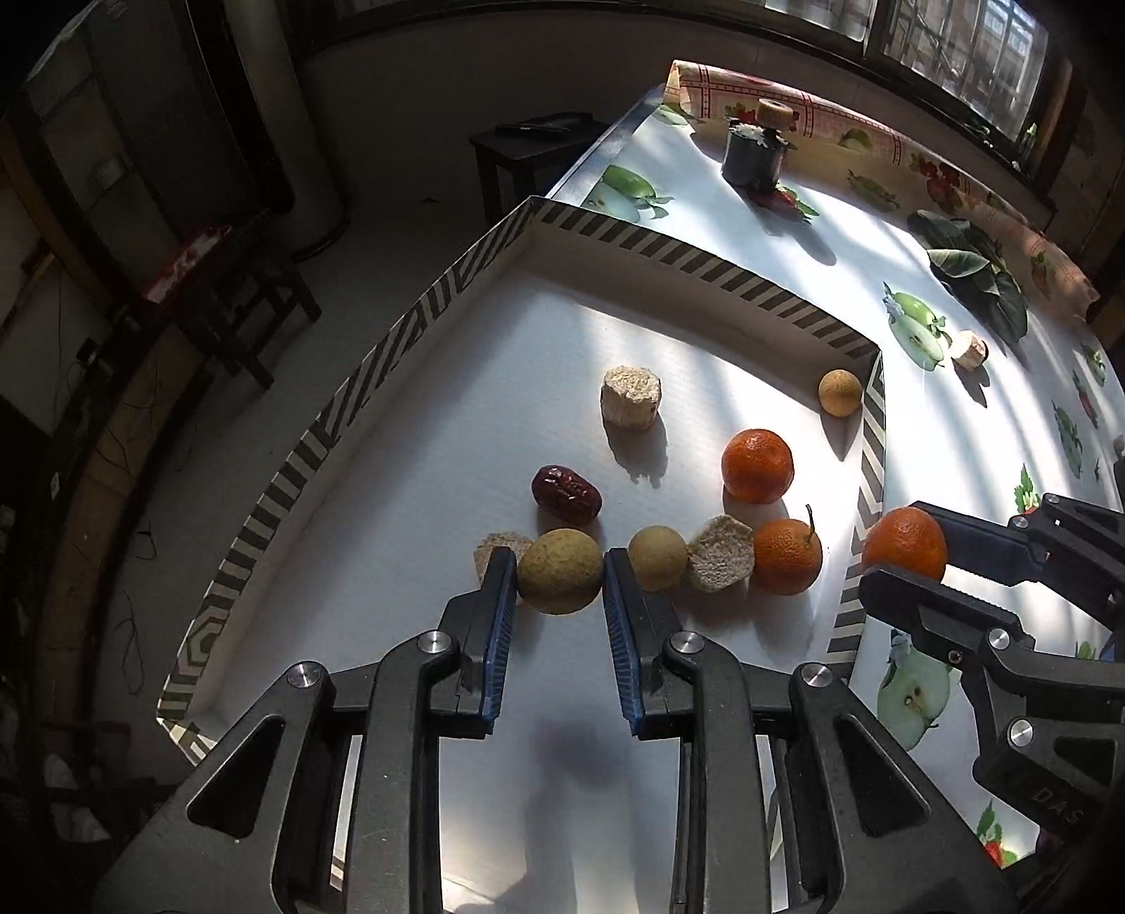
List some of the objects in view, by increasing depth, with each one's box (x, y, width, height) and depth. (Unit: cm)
1. dark red dried date: [532, 465, 70, 61], 16.7 cm
2. white box with striped rim: [158, 198, 729, 712], 21.7 cm
3. dark glass jar: [721, 121, 69, 72], 29.0 cm
4. dark wooden stool: [469, 120, 137, 104], 87.9 cm
5. dark wooden stool: [191, 238, 130, 151], 117.8 cm

